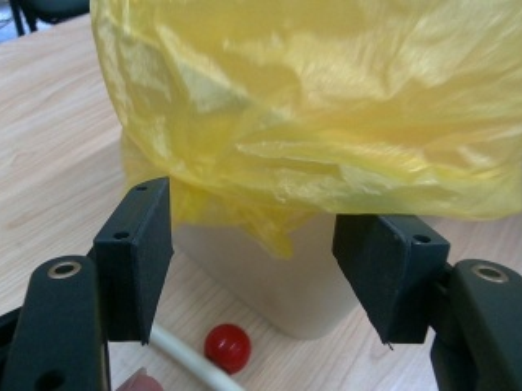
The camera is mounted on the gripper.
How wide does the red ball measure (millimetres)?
roughly 23 millimeters
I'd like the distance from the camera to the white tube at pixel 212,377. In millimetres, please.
That's 171 millimeters.
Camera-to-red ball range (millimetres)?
Maybe 180 millimeters.
